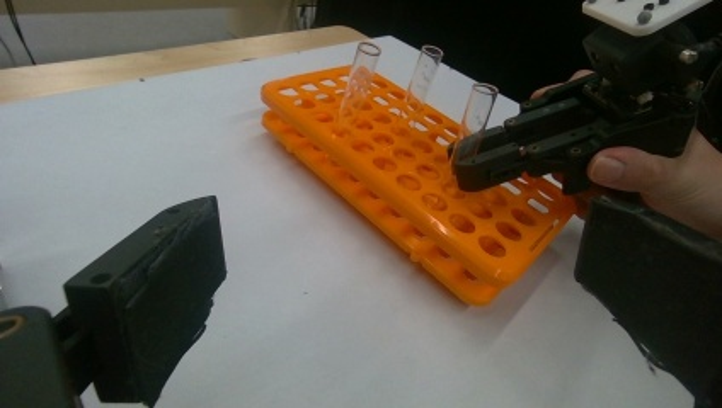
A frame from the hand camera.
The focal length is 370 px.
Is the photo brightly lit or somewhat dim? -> Somewhat dim
How far do you reckon the orange rack at (x=401, y=182) is from the spot at pixel (x=418, y=67)? (Unit: millimetres) Number only. -> 80
Need depth of the orange rack at (x=401, y=182) from the camera. (Unit: millimetres) Number only. -> 256
Given the spot at pixel (x=464, y=371) and the spot at pixel (x=383, y=189), return the one closer to the camera. -> spot at pixel (x=464, y=371)
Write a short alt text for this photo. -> A hand-held black gripper reaches for one of three glass test tubes in an orange rack on a white surface.
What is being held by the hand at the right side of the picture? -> A black mechanical gripper
